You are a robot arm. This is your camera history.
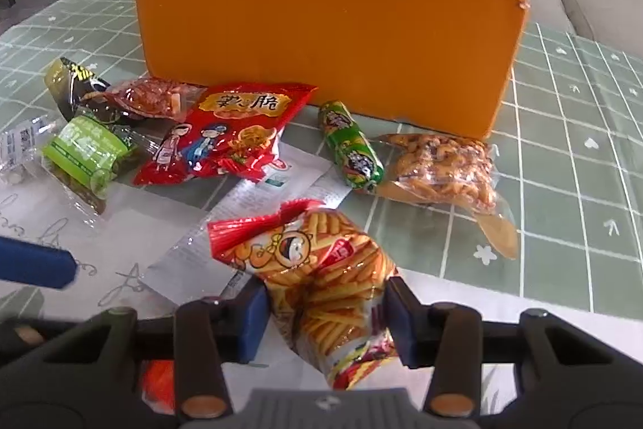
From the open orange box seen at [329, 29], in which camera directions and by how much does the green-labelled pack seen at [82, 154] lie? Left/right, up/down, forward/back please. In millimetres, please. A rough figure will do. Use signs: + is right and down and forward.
-143, 86, -53

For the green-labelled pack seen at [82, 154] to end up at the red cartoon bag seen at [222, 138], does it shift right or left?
right

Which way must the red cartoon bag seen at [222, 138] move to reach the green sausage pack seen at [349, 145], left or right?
right

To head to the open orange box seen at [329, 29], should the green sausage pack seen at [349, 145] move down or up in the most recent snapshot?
up

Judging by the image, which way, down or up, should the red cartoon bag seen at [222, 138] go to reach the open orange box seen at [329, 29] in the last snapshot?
up

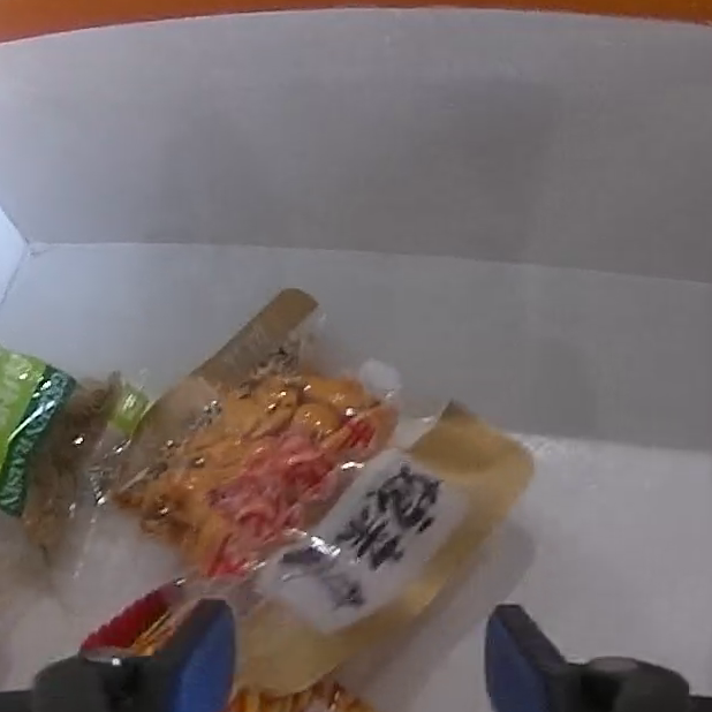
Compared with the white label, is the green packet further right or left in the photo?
left

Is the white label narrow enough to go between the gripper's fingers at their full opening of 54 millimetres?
yep

